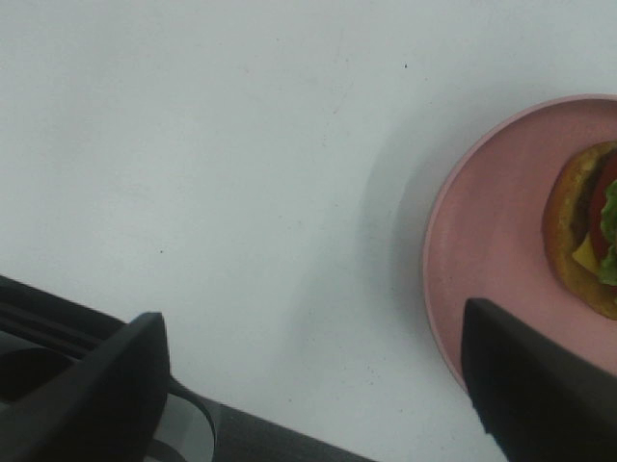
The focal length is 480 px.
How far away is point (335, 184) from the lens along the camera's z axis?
30.3cm

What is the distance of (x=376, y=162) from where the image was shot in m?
0.306

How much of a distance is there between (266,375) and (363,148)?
15.3 cm

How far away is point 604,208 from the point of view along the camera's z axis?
0.260 meters

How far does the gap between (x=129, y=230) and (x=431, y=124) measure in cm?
19.9

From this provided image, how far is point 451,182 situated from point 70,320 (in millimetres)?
237

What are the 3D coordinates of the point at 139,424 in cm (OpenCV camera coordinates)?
(-3.2, 4.1, 9.3)

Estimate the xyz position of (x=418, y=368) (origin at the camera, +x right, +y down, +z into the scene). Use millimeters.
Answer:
(69, 97, 302)

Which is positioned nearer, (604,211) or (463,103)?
(604,211)

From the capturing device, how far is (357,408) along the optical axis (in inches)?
11.70

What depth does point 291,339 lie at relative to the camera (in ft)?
0.970

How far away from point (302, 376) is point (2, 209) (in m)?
0.203

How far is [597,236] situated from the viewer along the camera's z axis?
0.264 meters

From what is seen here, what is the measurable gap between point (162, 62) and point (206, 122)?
45 millimetres

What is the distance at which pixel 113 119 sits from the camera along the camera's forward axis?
293 mm

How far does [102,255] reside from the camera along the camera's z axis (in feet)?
0.949

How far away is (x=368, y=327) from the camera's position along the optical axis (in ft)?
0.986

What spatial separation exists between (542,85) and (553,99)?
3.3 cm

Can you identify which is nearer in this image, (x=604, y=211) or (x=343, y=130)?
(x=604, y=211)

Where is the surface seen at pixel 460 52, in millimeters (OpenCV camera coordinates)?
(98, -104, 314)
